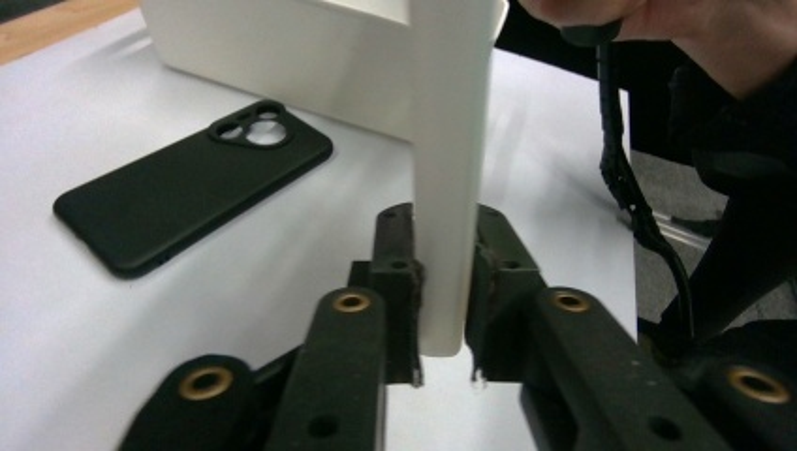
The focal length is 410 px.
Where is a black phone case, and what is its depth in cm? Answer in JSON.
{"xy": [140, 213], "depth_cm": 23.6}
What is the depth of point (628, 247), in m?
0.292
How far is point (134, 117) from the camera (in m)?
0.303
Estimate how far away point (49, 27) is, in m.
0.400
